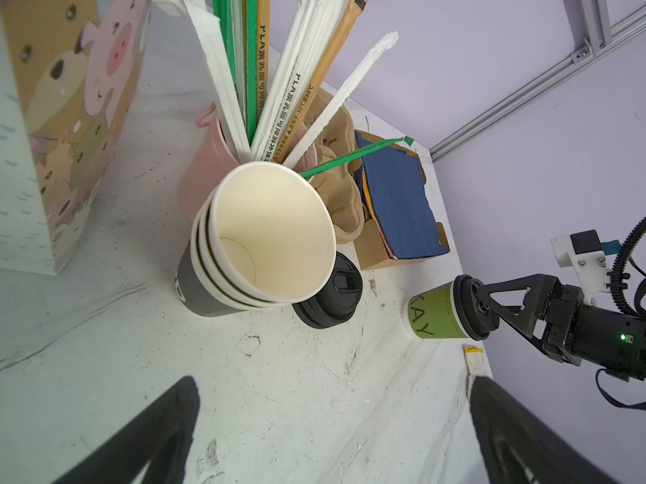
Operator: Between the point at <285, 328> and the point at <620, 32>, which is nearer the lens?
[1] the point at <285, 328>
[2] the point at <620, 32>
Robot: [1] the point at <285, 328>
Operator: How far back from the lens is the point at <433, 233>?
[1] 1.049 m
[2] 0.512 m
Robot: [2] 0.512 m
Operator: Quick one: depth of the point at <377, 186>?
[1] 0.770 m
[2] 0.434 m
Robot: [2] 0.434 m
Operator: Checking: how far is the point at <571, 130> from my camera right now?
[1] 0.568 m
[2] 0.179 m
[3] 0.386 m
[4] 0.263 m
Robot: [1] 0.568 m
